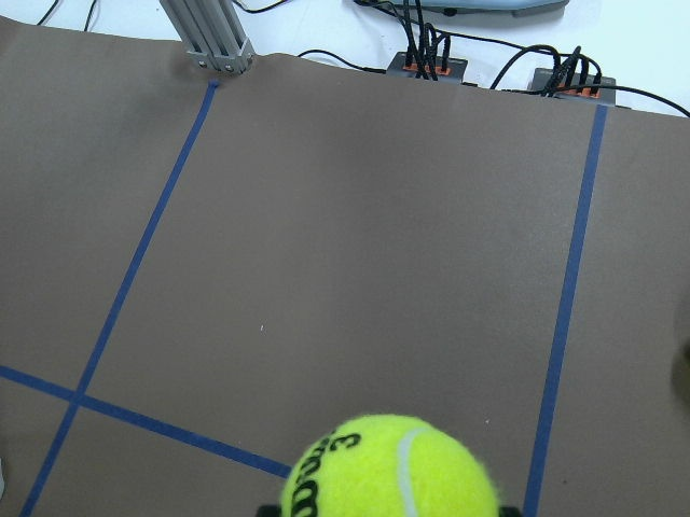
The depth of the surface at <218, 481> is 411 mm.
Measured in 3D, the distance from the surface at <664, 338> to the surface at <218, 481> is 382 mm.
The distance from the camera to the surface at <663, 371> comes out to 391 mm.
